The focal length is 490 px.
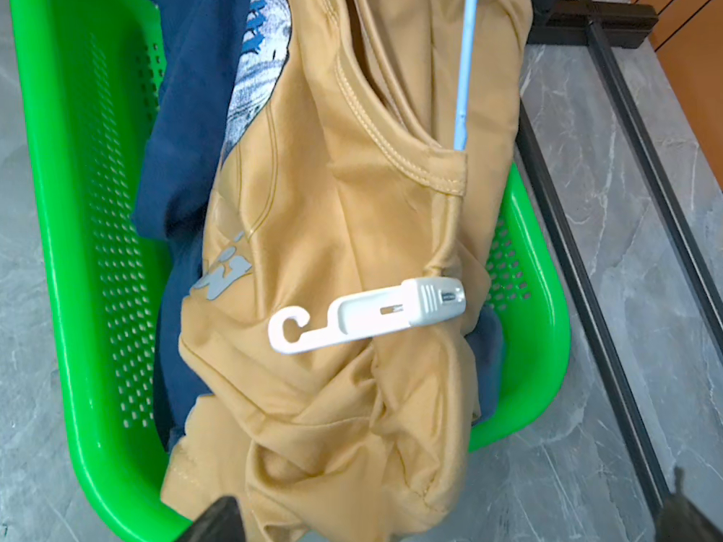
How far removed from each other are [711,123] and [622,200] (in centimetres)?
20.6

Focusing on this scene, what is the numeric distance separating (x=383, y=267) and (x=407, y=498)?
0.088 m

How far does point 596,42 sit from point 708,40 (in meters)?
0.163

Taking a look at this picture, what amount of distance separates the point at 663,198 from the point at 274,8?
0.422m

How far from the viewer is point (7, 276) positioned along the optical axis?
33.1 cm

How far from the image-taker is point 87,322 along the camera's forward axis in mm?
240

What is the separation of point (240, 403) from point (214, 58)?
0.177 m

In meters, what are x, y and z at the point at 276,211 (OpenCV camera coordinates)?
(-0.036, -0.026, 0.231)

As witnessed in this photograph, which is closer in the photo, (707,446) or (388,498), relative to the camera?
(388,498)

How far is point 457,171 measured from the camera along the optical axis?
166 mm

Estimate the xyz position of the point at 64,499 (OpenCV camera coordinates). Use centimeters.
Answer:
(-15.5, 11.4, 30.4)

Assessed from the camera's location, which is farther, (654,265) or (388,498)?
(654,265)

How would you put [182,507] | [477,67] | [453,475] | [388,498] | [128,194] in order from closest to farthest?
[453,475] < [388,498] < [182,507] < [477,67] < [128,194]

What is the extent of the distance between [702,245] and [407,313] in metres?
0.502

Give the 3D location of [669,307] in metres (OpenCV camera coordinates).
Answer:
(0.316, 0.035, 0.451)

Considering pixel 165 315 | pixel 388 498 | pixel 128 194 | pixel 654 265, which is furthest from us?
pixel 654 265

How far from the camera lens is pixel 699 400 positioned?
0.427 m

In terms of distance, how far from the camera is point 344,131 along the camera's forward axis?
21.7 centimetres

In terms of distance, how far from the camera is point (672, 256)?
0.472 meters

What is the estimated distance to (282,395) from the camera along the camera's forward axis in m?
0.217

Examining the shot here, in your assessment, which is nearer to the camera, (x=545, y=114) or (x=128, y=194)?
(x=128, y=194)

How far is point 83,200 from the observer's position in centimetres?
25.9

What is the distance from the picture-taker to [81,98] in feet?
0.975
